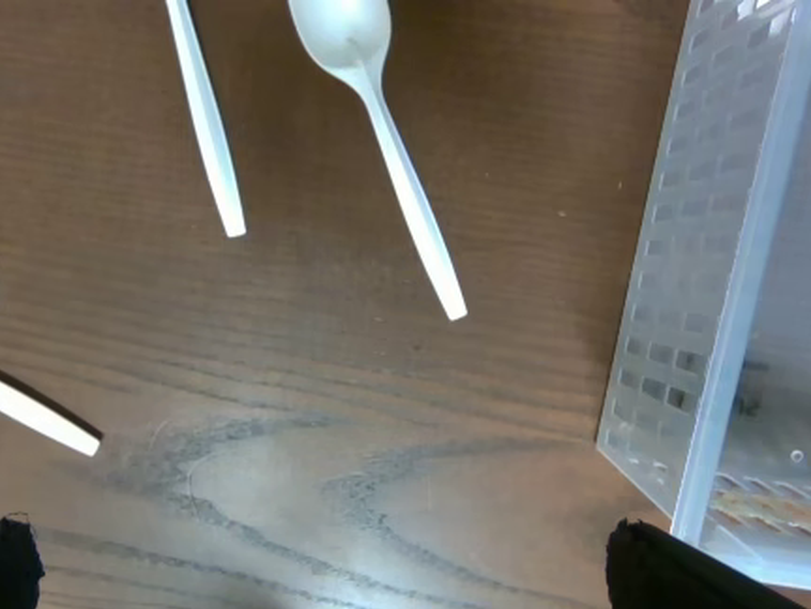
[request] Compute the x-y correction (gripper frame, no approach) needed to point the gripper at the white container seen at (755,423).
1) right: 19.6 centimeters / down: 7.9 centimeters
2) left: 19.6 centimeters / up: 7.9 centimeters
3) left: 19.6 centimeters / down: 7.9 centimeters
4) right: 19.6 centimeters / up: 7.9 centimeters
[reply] 1
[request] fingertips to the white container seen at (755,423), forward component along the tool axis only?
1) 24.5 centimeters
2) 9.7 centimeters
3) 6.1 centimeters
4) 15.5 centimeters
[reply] 4
